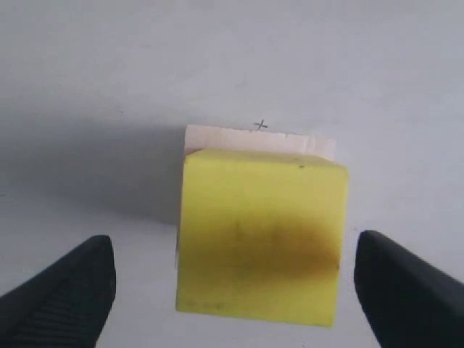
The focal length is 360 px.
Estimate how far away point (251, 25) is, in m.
0.26
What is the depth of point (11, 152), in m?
0.28
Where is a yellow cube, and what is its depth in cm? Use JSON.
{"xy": [263, 217], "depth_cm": 13.0}
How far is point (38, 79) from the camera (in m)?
0.27
